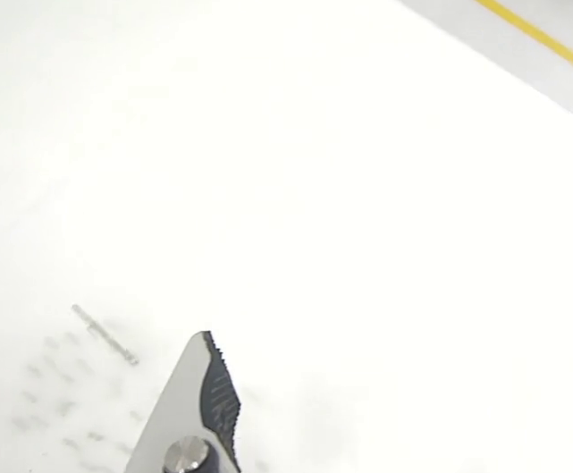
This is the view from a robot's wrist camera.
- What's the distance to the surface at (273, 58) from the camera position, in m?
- 0.35m
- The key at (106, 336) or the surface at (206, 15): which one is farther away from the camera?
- the surface at (206, 15)
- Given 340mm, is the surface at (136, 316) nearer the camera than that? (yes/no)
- yes
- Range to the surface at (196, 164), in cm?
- 30cm
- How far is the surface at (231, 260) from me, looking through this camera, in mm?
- 259mm
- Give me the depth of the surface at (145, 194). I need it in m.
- 0.28m
